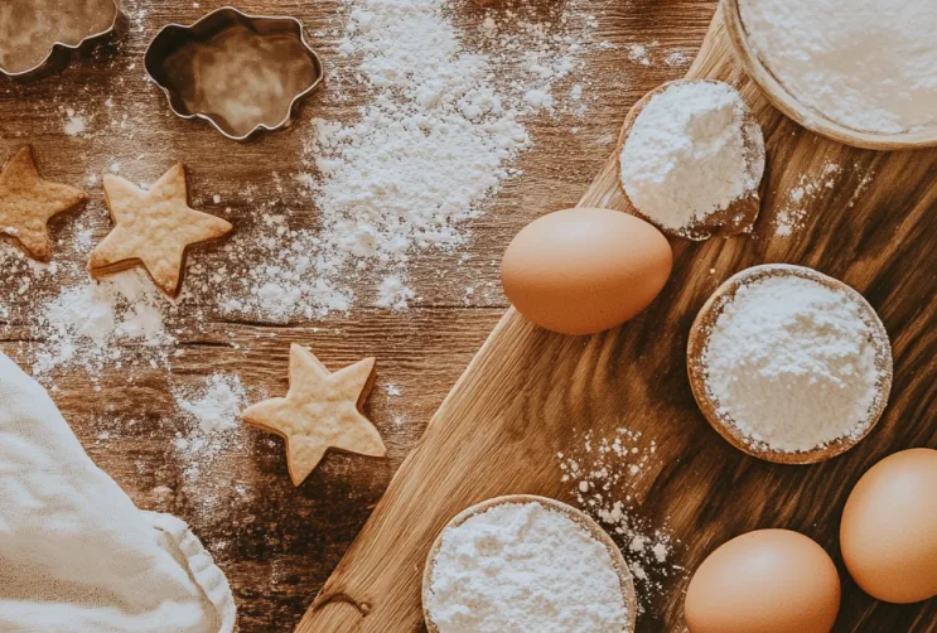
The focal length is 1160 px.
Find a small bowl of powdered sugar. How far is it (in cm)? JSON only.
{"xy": [788, 365], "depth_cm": 37.6}
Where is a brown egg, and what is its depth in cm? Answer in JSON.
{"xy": [585, 269], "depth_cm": 36.6}
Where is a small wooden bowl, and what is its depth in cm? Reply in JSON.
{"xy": [709, 400], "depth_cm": 38.6}
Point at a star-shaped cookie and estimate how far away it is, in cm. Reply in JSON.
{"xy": [153, 230], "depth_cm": 42.6}
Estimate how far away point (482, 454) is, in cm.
40.6
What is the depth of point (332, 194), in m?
0.434
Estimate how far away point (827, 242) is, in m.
0.400
